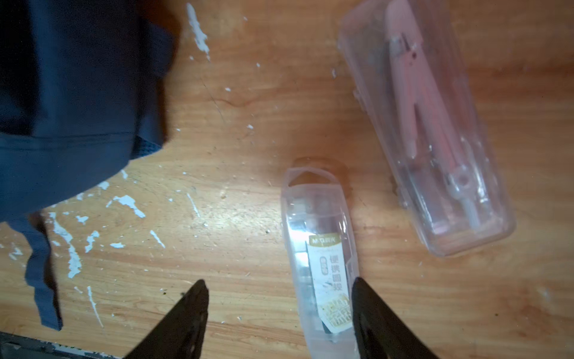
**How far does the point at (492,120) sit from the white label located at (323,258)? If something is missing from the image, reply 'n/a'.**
12.2 cm

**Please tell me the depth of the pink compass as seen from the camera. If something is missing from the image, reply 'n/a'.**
11.0 cm

